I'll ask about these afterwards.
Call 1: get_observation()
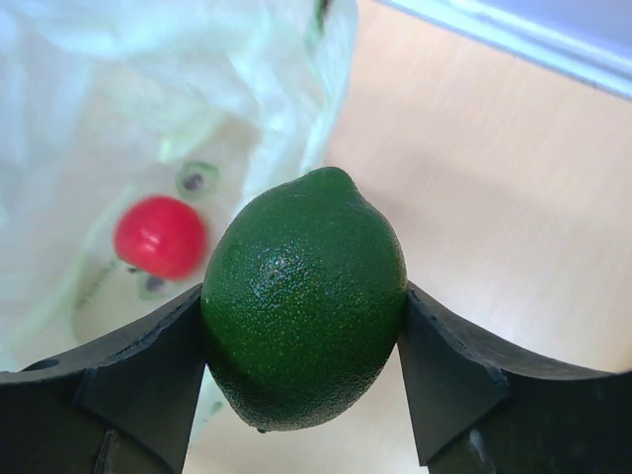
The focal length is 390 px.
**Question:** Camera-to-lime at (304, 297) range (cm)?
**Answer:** The depth is 11.1 centimetres.

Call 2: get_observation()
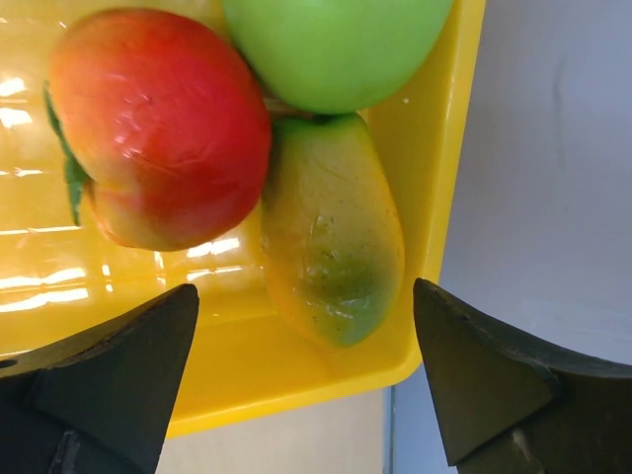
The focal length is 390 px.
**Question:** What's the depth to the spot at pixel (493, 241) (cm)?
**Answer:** The camera is 18.3 centimetres from the spot at pixel (493, 241).

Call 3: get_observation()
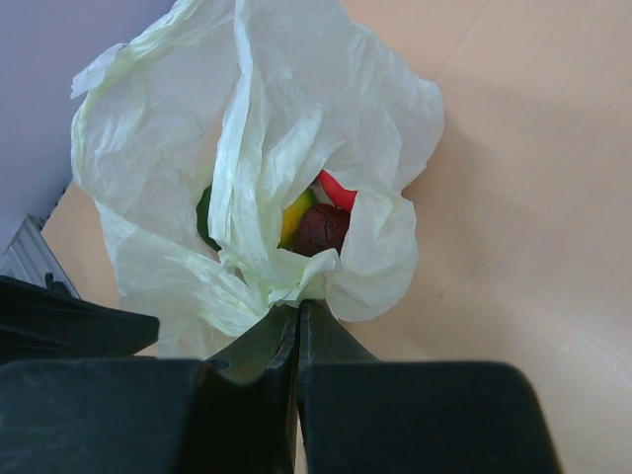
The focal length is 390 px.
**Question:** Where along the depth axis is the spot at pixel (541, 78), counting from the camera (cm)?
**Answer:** It's about 36.3 centimetres away.

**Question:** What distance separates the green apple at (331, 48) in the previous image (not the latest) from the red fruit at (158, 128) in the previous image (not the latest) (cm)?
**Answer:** It comes to 5.9 centimetres.

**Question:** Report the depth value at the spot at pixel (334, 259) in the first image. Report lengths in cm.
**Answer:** Maybe 11.3 centimetres.

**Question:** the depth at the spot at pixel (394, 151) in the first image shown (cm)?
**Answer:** It's roughly 36.6 centimetres from the lens.

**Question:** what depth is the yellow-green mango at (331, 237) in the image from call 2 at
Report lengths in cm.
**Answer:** That's 15.1 centimetres.

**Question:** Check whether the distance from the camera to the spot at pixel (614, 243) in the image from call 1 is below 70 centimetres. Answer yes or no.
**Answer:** yes

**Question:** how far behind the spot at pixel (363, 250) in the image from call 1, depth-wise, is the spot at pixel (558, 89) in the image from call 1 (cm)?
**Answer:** Around 22.7 centimetres, I think.

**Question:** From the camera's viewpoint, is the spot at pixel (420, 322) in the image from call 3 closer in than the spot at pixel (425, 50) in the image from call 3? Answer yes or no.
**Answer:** yes

